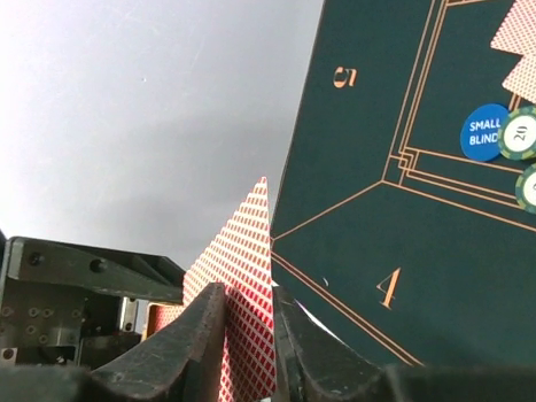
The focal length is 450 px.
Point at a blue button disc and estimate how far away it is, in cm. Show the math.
Position in the image: (480, 146)
Edge pixels: (477, 159), (488, 104)
Apparent span = √((488 − 477)² + (159 − 104)²) = 56 px
Actual span ≈ 4.7 cm
Depth = focal length × actual span / apparent span = 450 × 4.7 / 56 = 37.8 cm
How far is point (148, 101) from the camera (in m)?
0.623
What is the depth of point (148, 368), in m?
0.078
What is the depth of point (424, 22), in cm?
45.6
